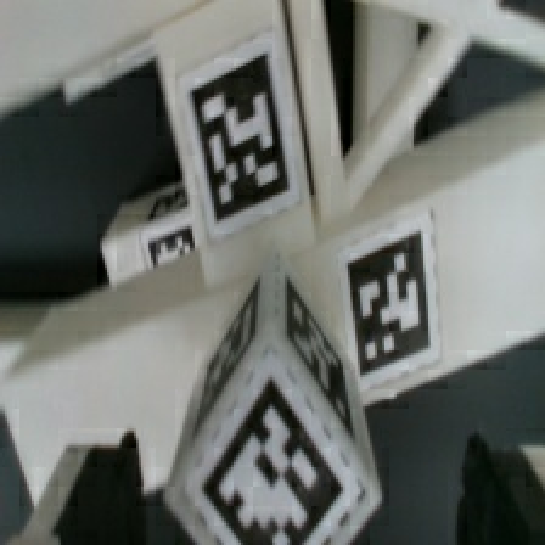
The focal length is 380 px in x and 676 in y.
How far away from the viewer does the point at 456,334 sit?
0.109 metres

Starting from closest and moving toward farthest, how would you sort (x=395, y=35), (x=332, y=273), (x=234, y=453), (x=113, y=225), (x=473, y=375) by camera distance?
(x=234, y=453)
(x=332, y=273)
(x=395, y=35)
(x=113, y=225)
(x=473, y=375)

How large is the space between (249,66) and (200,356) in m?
0.045

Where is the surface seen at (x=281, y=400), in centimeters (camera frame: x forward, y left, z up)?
(7.1, -0.1, -1.4)

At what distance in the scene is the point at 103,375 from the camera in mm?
108

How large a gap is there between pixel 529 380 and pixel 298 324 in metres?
0.202

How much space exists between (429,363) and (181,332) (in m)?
0.070

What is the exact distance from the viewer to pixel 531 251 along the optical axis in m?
0.105

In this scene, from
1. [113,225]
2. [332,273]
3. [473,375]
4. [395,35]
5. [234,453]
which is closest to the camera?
[234,453]

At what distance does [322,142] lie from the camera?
0.344ft

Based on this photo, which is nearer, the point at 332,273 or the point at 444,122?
the point at 332,273

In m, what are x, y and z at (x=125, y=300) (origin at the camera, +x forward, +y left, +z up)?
(0.117, 0.046, -0.005)

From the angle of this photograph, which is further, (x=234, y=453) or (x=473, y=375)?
(x=473, y=375)

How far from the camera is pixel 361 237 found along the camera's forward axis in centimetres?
10.3

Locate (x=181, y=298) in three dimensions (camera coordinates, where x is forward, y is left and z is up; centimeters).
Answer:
(10.6, 2.6, -0.5)

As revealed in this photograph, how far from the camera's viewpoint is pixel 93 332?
11.0cm

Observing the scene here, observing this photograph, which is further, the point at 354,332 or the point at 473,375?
the point at 473,375

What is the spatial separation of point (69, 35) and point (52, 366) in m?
0.051

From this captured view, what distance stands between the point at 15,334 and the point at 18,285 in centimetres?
2.3

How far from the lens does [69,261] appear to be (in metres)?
0.206

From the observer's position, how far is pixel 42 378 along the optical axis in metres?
0.108

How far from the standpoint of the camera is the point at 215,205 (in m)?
0.100

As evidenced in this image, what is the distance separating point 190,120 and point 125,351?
4.1 centimetres
